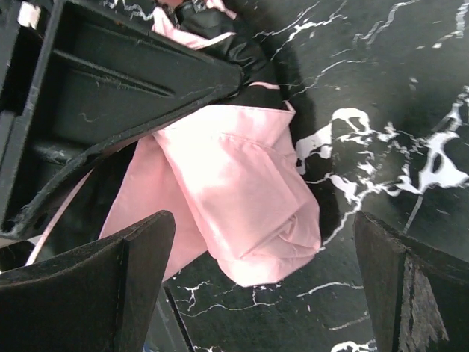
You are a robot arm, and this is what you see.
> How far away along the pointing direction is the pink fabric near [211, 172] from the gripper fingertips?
~2.0 centimetres
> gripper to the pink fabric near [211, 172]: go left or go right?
left
